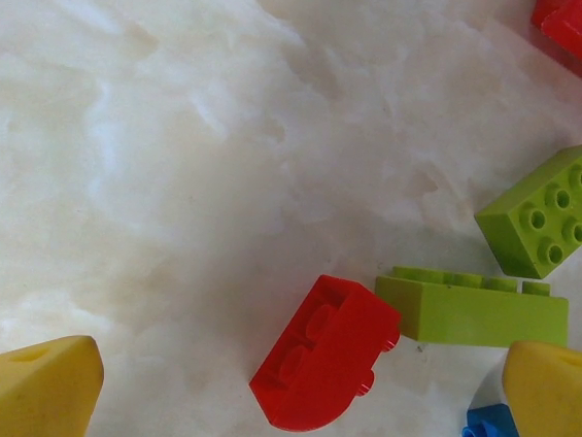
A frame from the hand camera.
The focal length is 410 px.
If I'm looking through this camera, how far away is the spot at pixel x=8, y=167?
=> 12.7 centimetres
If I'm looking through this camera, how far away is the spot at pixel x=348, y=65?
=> 16.1 centimetres
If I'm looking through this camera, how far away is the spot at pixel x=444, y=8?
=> 17.6 centimetres
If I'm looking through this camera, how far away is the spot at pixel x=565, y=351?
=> 8.3 centimetres
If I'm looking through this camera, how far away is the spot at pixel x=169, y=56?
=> 14.2 centimetres
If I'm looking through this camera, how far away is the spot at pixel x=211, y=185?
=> 14.4 centimetres
